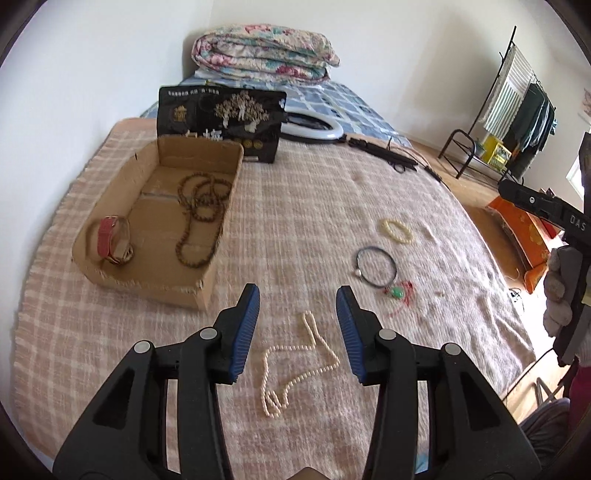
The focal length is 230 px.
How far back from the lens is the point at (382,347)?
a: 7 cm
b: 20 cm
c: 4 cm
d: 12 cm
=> a
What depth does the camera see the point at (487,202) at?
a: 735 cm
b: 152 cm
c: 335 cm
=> b
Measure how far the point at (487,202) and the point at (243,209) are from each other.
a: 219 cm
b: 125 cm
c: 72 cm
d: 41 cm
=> a
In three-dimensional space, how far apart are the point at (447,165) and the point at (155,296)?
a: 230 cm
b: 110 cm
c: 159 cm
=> a
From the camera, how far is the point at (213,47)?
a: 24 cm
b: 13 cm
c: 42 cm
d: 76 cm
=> d
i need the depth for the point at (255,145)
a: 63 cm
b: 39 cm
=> b
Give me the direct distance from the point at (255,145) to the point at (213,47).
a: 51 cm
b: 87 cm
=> b
